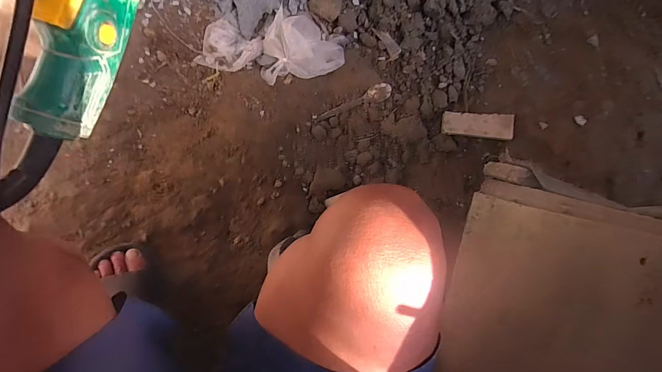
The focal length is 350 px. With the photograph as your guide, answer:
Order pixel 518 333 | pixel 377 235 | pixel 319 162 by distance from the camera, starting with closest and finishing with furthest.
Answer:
pixel 377 235, pixel 518 333, pixel 319 162

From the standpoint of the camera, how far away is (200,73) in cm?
60.8

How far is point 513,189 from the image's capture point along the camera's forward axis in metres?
0.49

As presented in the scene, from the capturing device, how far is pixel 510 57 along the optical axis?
0.63 metres

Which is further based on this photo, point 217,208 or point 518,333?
point 217,208

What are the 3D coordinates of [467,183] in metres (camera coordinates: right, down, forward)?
(0.249, -0.005, 0.638)

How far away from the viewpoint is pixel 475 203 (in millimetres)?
534

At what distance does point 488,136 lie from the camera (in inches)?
23.91

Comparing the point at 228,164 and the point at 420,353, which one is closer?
the point at 420,353

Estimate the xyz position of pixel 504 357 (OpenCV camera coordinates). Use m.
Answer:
(0.212, 0.209, 0.425)

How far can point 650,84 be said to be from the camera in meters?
0.59

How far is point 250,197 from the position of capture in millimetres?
619

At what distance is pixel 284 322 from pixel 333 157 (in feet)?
1.36

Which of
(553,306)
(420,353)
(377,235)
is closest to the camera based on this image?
(377,235)

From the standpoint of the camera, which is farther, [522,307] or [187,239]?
[187,239]

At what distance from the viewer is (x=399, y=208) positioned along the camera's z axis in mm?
247

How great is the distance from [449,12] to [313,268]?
1.821 ft

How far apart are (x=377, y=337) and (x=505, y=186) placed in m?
0.36

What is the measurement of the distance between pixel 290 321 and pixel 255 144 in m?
0.40

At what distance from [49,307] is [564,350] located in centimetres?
43.1

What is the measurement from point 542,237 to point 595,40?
1.433 feet

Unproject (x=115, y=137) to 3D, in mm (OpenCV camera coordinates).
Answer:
(-355, -80, 576)

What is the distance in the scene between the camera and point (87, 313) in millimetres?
243
